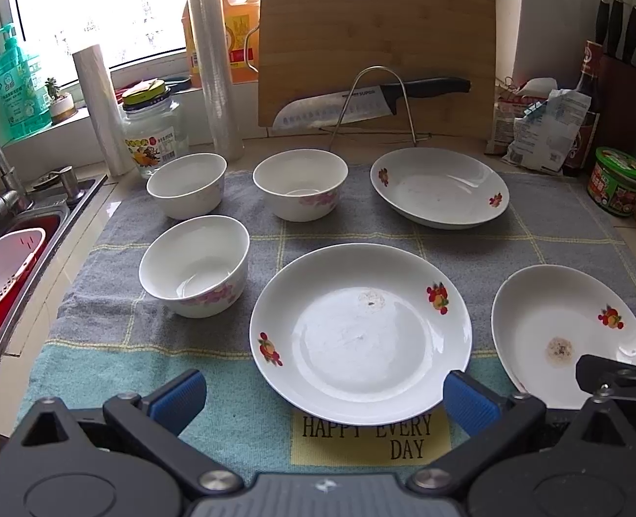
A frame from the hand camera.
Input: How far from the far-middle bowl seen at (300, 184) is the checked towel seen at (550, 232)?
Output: 33.3 cm
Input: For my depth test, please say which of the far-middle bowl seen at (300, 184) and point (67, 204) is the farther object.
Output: point (67, 204)
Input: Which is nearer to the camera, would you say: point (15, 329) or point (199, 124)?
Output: point (15, 329)
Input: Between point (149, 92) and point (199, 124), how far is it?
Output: 14.0 cm
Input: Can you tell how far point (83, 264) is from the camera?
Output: 41.4 cm
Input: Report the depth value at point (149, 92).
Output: 47.3 cm
